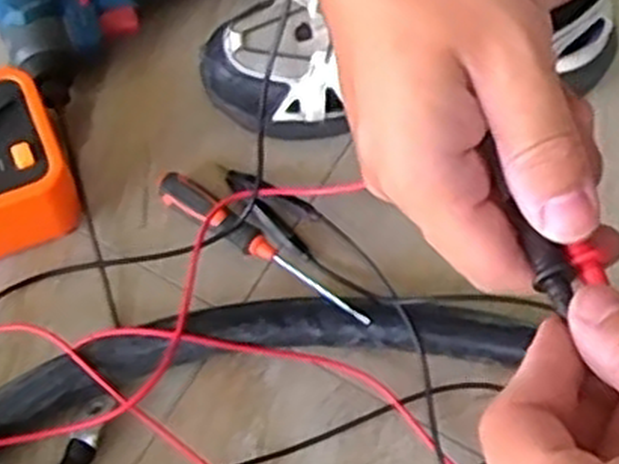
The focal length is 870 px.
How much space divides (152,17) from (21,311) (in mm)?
244

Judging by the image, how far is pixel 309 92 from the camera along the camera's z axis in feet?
1.910

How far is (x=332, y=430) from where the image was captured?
1.718 feet

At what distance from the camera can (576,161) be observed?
26.1 cm

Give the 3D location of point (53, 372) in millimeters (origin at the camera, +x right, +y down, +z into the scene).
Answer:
(-152, 83, 501)

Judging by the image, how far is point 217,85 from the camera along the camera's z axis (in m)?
0.589

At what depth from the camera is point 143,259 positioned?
0.558 m

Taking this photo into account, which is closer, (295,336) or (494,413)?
(494,413)

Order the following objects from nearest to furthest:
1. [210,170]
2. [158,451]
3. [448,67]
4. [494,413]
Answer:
[494,413]
[448,67]
[158,451]
[210,170]

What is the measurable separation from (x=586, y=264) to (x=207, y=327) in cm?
29.4

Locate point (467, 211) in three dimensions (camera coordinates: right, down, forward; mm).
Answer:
(47, -6, 264)

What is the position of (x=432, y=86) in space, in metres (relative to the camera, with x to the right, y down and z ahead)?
(0.035, -0.041, 0.255)

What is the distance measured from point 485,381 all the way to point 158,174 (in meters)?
0.261

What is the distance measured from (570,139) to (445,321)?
0.278m

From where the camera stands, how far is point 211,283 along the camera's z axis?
561 mm

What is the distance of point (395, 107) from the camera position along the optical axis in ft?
0.848

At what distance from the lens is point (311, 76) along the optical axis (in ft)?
1.895

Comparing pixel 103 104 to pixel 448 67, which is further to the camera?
pixel 103 104

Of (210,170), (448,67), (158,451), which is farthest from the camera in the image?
(210,170)

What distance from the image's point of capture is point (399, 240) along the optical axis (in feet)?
1.917

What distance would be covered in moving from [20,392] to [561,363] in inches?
13.75

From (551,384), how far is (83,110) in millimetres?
472
